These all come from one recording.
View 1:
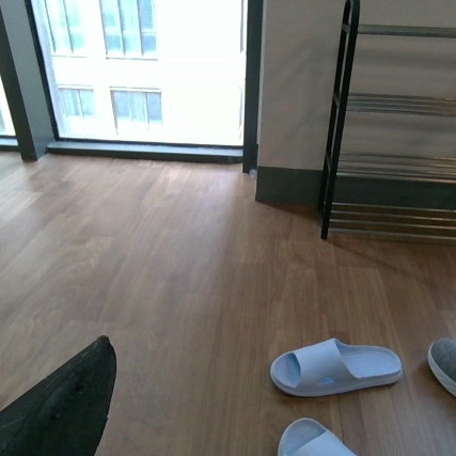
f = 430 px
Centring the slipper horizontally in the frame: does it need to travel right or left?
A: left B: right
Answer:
A
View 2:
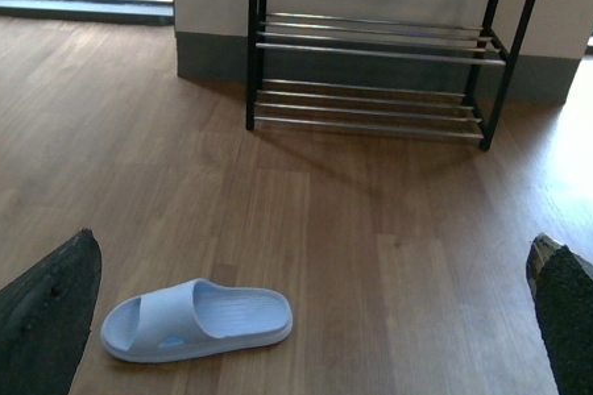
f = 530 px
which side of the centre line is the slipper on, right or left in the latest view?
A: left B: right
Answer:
A
